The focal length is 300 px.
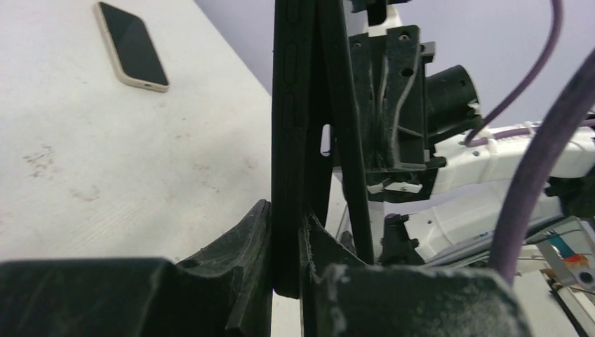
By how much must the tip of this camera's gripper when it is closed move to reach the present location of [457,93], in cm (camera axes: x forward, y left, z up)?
(13.2, -15.6, 9.1)

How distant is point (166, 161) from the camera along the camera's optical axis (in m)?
0.390

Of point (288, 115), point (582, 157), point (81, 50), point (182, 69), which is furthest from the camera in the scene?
point (182, 69)

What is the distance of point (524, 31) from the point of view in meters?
0.597

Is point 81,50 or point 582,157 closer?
point 582,157

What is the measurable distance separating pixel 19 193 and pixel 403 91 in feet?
1.033

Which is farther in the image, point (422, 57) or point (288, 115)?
point (422, 57)

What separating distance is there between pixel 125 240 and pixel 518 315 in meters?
0.334

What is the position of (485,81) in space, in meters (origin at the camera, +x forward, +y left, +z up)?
(0.642, -0.406, 0.193)

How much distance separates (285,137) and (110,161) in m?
0.304

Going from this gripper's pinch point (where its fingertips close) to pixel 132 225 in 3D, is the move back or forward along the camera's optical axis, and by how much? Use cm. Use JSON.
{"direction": "forward", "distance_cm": 16.4}

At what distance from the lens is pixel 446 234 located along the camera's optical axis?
0.450 m

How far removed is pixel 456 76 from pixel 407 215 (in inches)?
10.97

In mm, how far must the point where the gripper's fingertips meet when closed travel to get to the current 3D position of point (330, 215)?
499

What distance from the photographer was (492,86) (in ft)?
2.103

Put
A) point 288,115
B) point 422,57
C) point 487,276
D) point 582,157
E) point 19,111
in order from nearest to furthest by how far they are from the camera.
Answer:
point 487,276 → point 288,115 → point 422,57 → point 19,111 → point 582,157

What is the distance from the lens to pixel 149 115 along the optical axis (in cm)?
41.0

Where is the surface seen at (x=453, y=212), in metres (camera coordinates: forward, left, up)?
(0.452, -0.236, -0.060)

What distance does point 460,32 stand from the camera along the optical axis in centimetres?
61.6

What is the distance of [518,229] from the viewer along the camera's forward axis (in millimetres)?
85

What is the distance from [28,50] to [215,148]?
9.58 inches

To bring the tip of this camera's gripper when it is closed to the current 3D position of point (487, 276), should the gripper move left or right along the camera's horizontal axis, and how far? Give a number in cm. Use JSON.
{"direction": "right", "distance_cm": 2.6}

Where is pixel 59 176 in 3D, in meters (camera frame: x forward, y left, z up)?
(0.285, 0.224, -0.004)

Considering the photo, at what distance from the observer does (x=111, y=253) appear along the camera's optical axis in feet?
0.933

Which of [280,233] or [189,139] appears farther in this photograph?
[189,139]

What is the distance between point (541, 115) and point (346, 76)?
0.760 metres

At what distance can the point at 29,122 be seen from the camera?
0.291 metres
